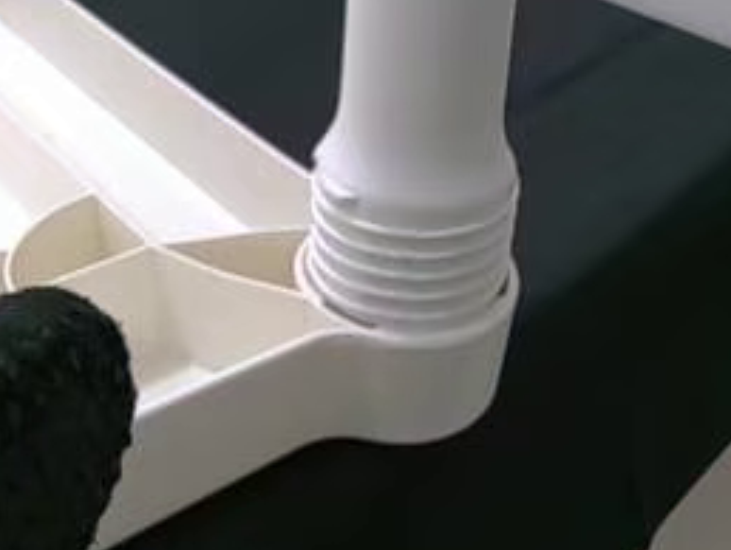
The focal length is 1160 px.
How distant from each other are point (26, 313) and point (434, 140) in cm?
16.2

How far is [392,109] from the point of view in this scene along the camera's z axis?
24.2 cm

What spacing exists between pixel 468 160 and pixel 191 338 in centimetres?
8.6

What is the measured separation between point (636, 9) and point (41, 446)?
43.6 cm

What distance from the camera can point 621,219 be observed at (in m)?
0.350

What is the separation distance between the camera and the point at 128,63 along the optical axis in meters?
0.384

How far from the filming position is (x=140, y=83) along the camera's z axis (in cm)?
38.0

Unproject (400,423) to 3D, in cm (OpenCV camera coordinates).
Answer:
(0.8, 3.4, 27.0)

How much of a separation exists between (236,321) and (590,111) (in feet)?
0.582

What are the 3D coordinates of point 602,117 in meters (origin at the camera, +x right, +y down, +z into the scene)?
(0.081, -0.054, 0.396)

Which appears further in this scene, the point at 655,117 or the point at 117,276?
the point at 655,117

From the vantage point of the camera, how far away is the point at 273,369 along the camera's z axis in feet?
0.805

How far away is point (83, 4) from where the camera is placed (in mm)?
464

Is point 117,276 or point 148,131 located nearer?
point 117,276

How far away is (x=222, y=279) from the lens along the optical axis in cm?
27.7

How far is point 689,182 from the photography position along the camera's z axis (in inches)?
14.62

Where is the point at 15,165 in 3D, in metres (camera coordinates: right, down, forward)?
(-0.105, -0.033, 0.353)

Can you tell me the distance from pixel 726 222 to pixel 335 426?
0.592ft

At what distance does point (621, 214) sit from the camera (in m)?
0.351
